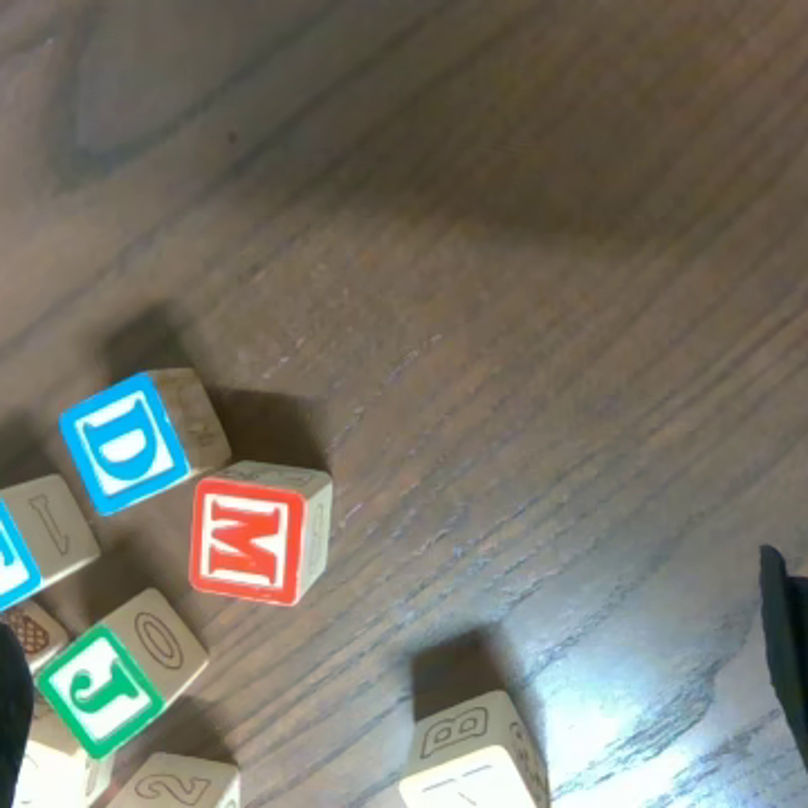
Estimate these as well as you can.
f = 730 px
- Could you estimate how far the blue-faced cube located at <144, 436> is from the camera? Report lengths in m.
= 0.192
- Quick check: the blue-faced cube located at <144, 436> wider than 0.05 metres?
= no
